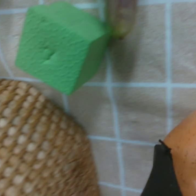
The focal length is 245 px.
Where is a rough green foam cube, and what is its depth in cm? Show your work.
Pixel: (58, 46)
Endpoints: (23, 27), (99, 65)
Size in the image = sqrt((99 - 23)^2 + (65 - 27)^2) = 85 px
True size: about 4.5 cm
Depth = focal length * true size / size in the image = 245 * 4.5 / 85 = 13.0 cm
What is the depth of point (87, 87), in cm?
17.1
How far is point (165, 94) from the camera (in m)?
0.156
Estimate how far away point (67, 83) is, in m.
0.131
